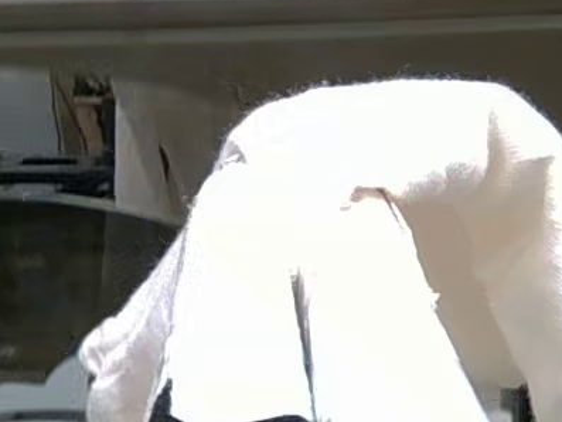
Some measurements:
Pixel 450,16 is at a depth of 33.2 centimetres.
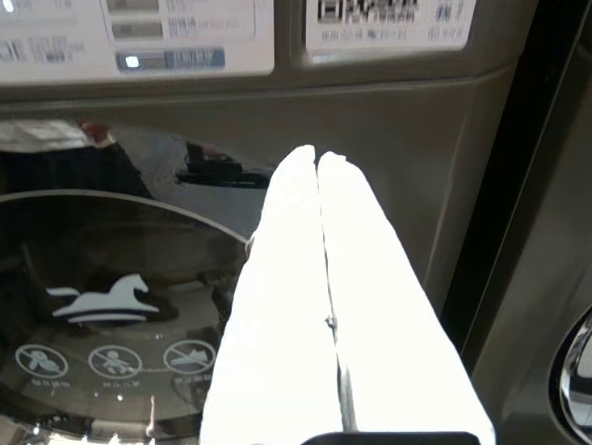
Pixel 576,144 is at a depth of 41.2 centimetres.
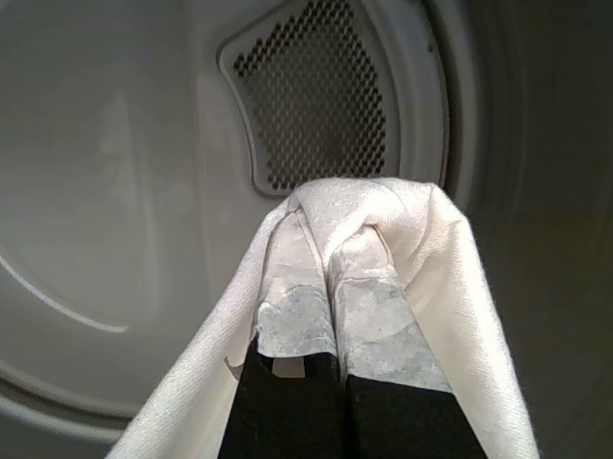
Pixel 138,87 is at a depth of 52.6 centimetres.
